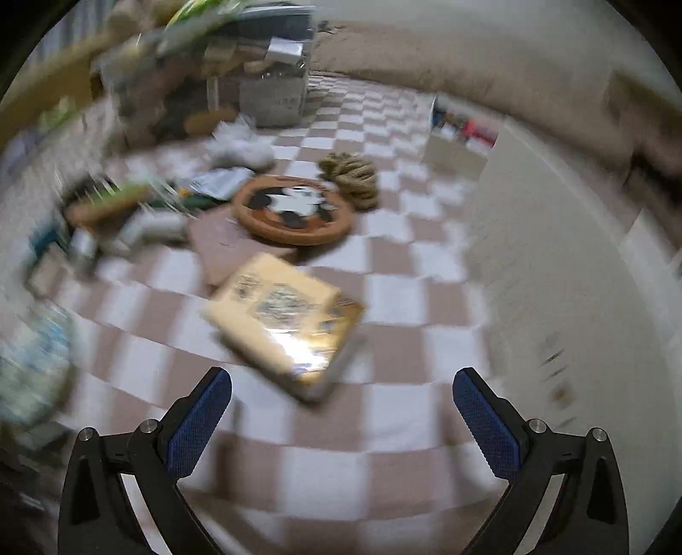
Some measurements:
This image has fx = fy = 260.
* **the panda coaster located at (294, 211) minus the yellow tissue pack located at (284, 321) depth:** 6.1 centimeters
* **point (317, 343) z distance from camera:** 12.1 centimeters
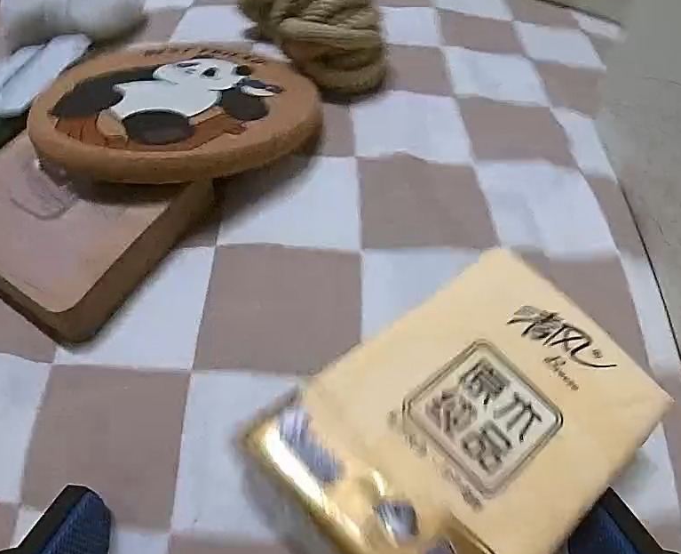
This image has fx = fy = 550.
* **the panda located at (173, 115) minus the flat wooden block located at (71, 248) depth:** 2.4 centimeters
* **point (473, 383) z distance from camera:** 9.6 centimeters
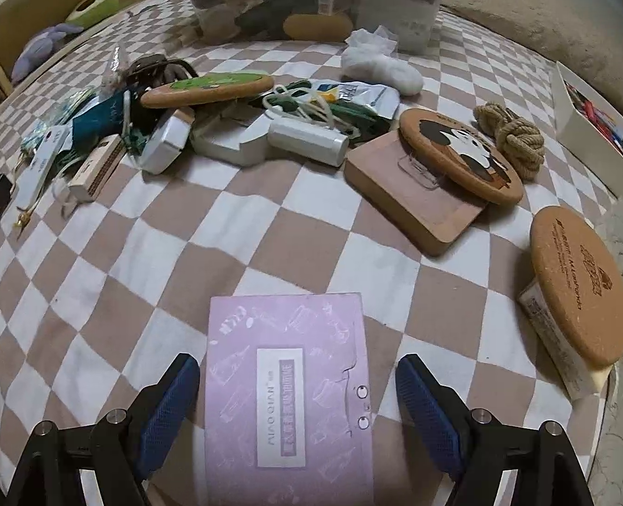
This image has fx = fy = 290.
* **the wooden tray located at (416, 189) minus the flat purple packet located at (289, 401) depth:** 3.8 centimeters
* **point (297, 110) z distance from camera:** 17.0 centimeters
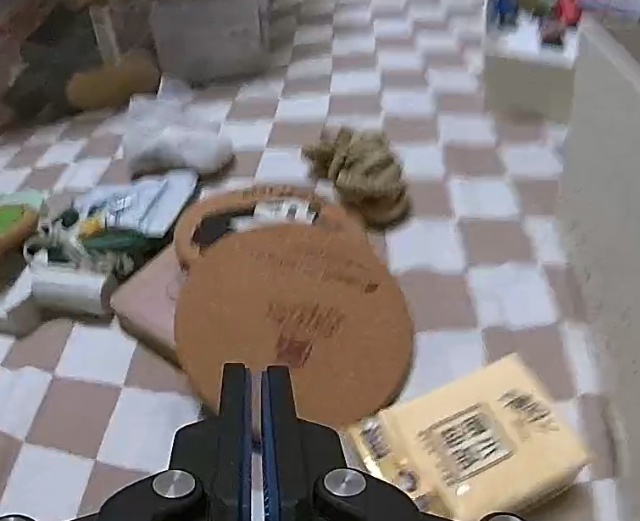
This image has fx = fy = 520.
* **point (175, 91) minus the round cork mat located at (294, 308) depth:** 12.7 centimeters
* **the yellow packet located at (481, 435) z distance from camera:** 16.0 centimeters
